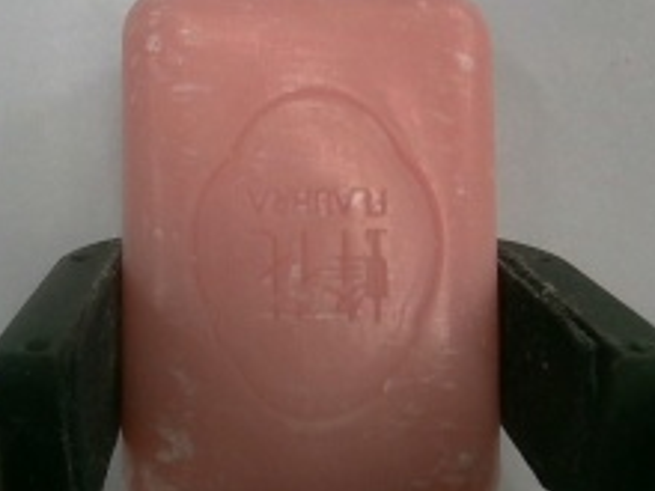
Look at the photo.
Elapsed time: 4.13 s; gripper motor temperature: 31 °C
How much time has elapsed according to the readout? The elapsed time is 4.13 s.
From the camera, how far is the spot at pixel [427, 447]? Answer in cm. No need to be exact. 8
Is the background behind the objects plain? Yes, it is plain.
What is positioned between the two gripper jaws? The pink bar is between the two dark gripper jaws.
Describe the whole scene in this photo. A pink, rounded rectangular bar that looks like soap is held between two dark gripper jaws. Its face has a curved outline pressed into it with upside-down lettering and characters inside. The background is a plain, light grey surface.
